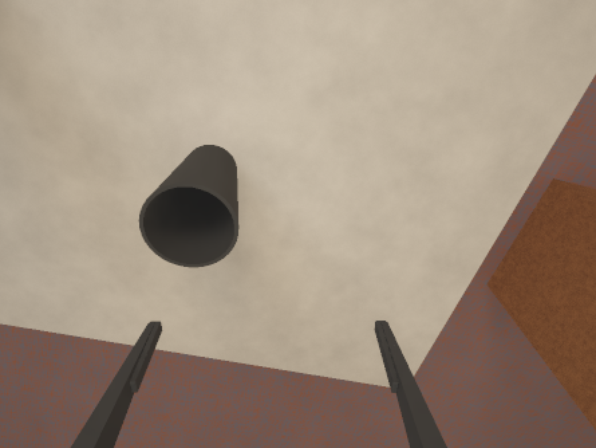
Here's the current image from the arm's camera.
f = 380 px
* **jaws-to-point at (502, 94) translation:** 19.9 cm right, 5.4 cm up and 22.7 cm forward
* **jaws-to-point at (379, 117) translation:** 9.1 cm right, 3.3 cm up and 22.4 cm forward
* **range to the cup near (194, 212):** 34.0 cm
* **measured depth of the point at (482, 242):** 41.2 cm
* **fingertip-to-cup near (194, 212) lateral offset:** 7.4 cm left
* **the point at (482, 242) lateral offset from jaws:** 21.9 cm right
